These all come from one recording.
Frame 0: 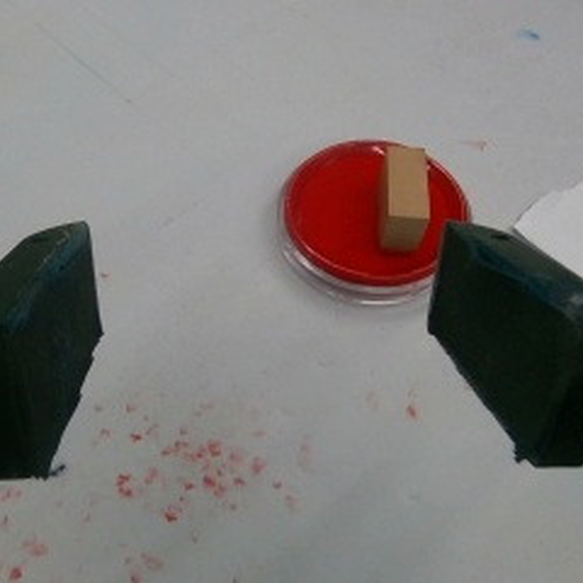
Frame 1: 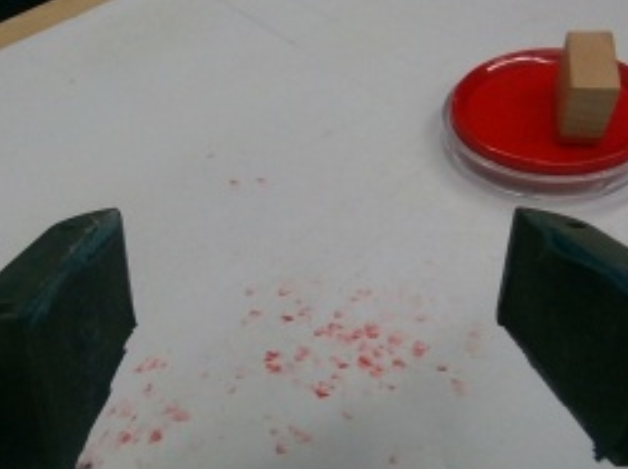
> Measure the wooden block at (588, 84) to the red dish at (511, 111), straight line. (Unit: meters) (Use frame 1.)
0.037 m.
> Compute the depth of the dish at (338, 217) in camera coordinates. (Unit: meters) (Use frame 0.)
0.220 m.
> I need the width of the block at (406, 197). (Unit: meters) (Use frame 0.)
0.017 m.
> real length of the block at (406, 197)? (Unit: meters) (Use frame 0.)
0.041 m.
